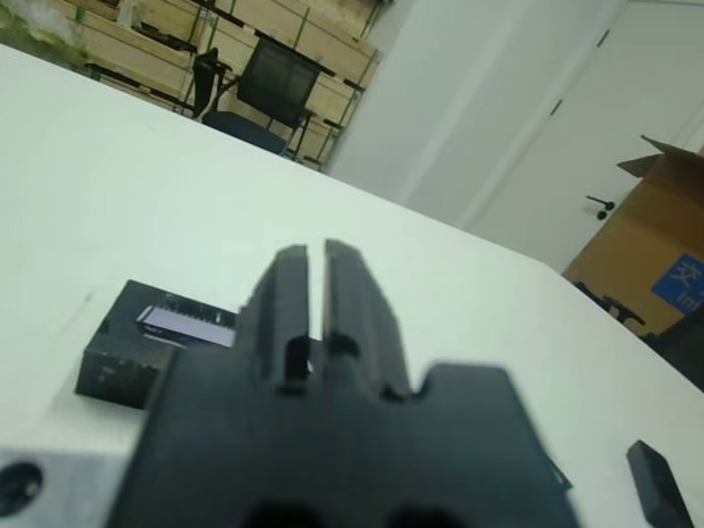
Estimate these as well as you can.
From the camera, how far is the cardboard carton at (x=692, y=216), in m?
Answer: 1.839 m
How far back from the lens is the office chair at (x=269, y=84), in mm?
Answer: 2344 mm
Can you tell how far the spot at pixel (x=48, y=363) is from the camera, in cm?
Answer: 15.1 cm
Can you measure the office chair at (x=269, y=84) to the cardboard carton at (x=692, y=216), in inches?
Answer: 87.1 in
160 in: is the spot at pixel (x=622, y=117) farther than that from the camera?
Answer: No
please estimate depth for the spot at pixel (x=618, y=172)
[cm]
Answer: 229.1 cm
